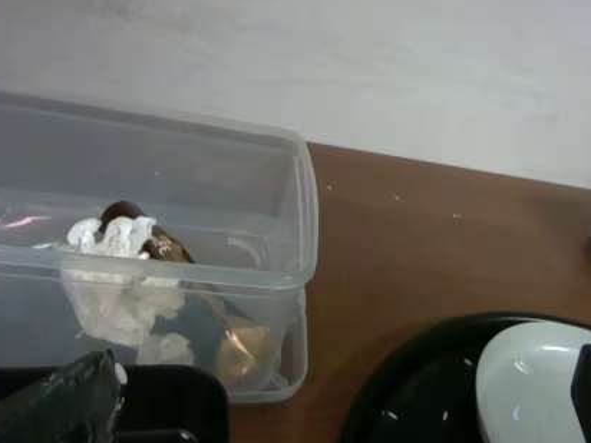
In the real scene, the plain white wall seen at [466, 49] and the point at [62, 165] are separated by 46.3 centimeters, point to point.
Measured from the camera, the point at [532, 393] is 31.1 centimeters away.
Looking at the plain white wall seen at [466, 49] and the point at [152, 265], the camera sits closer to the point at [152, 265].
In the comparison between the point at [131, 273] and the point at [62, 165], the closer to the camera is the point at [131, 273].
The segment joining the point at [518, 268] and the point at [311, 238] has a length of 30.2 centimeters.
The depth offset of the point at [518, 268] relative to the point at [311, 238] is 20.5 centimeters.
The distance from the camera to the point at [439, 20] is 53.7 centimeters.
